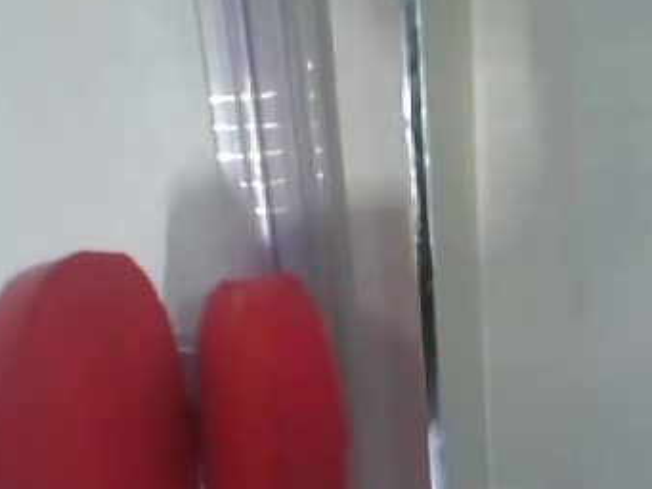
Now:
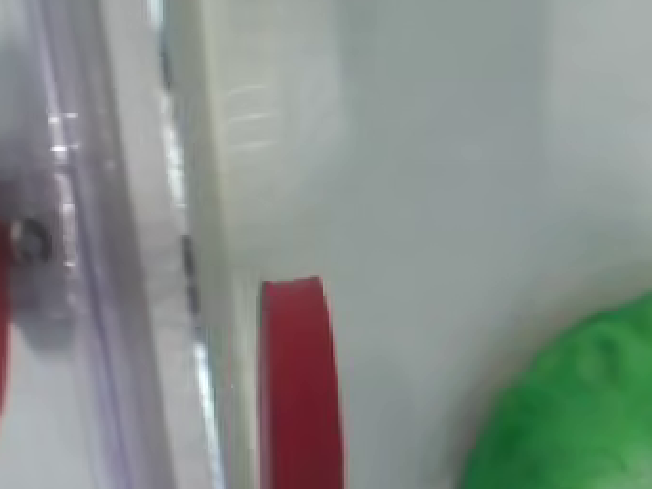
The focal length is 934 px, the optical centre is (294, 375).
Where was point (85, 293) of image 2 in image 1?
hidden
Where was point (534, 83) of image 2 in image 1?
out of view
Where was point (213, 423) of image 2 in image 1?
out of view
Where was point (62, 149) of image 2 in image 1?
hidden
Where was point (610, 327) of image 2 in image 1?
out of view
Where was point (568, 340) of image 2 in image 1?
out of view
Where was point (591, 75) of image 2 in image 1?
out of view
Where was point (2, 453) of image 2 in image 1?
out of view
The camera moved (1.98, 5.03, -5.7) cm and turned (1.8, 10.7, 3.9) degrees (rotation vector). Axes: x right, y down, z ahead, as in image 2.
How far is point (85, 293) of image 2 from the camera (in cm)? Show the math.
In image 1: hidden, so can't triangulate
Depth by eye ≈ 24.0 cm
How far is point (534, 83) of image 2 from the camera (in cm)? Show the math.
In image 1: out of view, so can't triangulate
Depth by eye ≈ 22.8 cm
